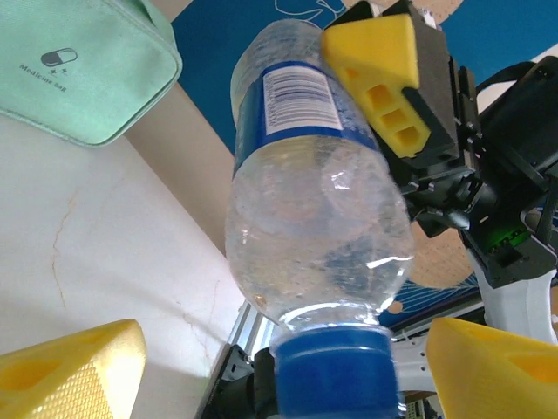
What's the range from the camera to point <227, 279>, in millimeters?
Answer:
675 mm.
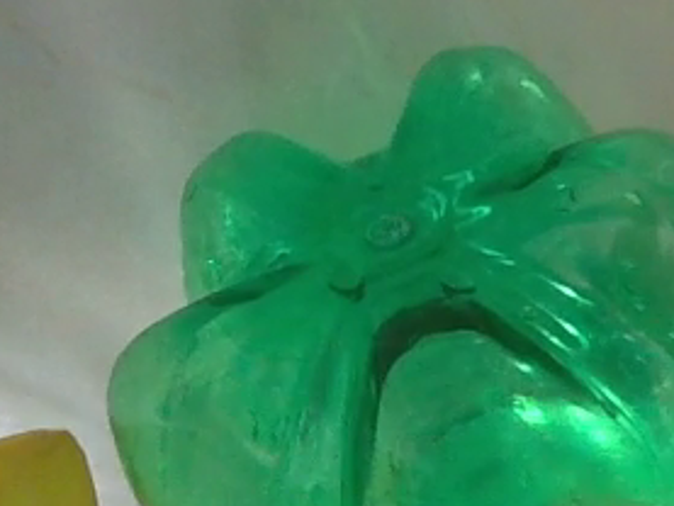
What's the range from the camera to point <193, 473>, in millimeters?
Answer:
89 mm.
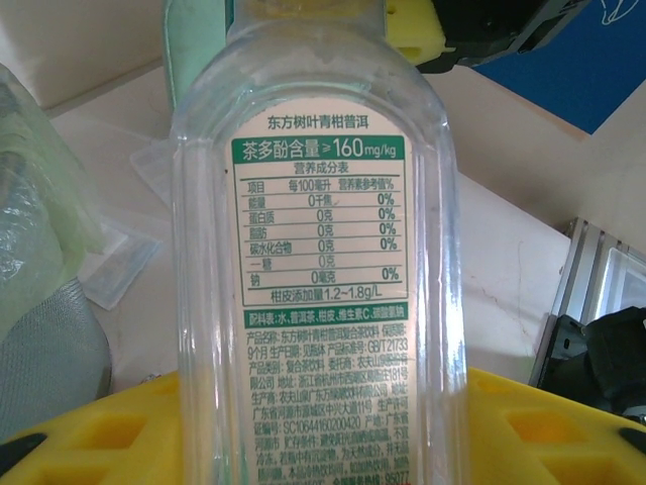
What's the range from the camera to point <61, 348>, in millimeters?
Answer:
241 mm.
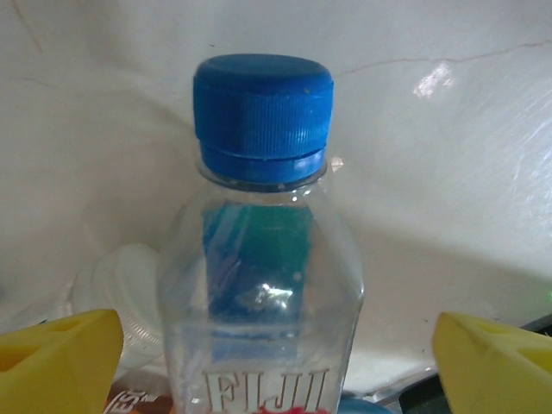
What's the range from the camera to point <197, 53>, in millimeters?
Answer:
95 mm.
